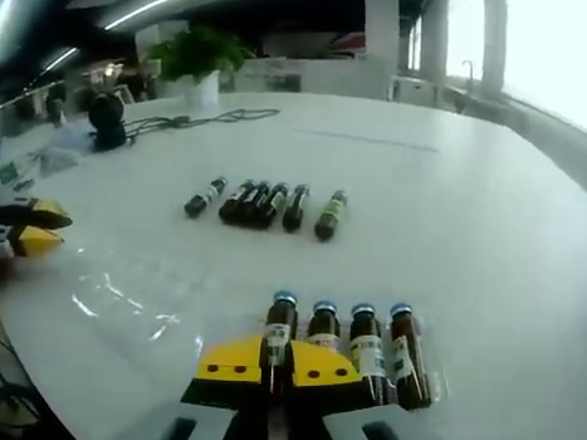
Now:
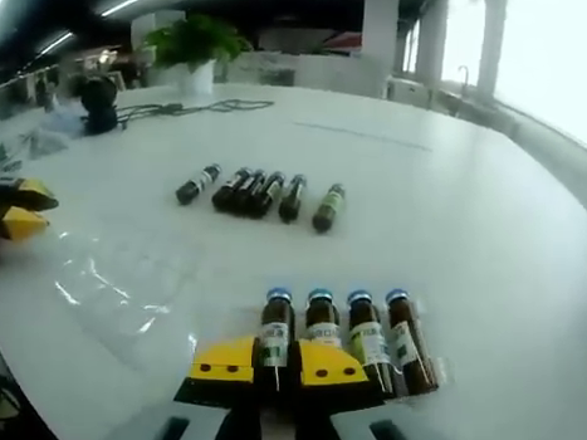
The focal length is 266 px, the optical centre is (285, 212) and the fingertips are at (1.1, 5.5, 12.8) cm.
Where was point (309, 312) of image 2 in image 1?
[311, 323]
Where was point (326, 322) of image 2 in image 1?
[326, 333]
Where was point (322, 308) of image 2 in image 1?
[324, 320]
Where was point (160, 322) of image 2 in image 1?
[171, 330]
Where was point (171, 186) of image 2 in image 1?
[179, 200]
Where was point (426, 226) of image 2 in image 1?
[429, 231]
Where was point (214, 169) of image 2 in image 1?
[220, 181]
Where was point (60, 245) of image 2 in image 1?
[76, 261]
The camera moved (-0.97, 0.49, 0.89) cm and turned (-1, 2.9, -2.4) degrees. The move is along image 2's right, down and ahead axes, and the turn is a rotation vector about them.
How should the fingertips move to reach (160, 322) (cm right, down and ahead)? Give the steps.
Same point in image 1: (171, 330)
Lens distortion: too large to triangulate
Depth by eye: about 14.4 cm
Right of the camera: about -7.9 cm
Down from the camera: about 6.9 cm
From the fingertips = (right, down, depth) - fingertips = (-7.9, 6.9, 14.4) - (1.1, 5.5, 12.8) = (-9.0, 1.4, 1.6) cm
Between the fingers? no
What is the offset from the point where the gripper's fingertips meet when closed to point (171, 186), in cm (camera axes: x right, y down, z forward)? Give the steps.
Same point in image 1: (179, 200)
Lens distortion: small
Corrected for the turn = (179, 200) rotated by (1, -2.9, 2.4) degrees = (164, 190)
Shift in x = 164 - 171 = -7 px, too small to triangulate
Depth by eye: about 28.9 cm
Right of the camera: about -13.3 cm
Down from the camera: about -3.1 cm
From the fingertips = (right, down, depth) - fingertips = (-13.3, -3.1, 28.9) - (1.1, 5.5, 12.8) = (-14.4, -8.6, 16.1) cm
Between the fingers? no
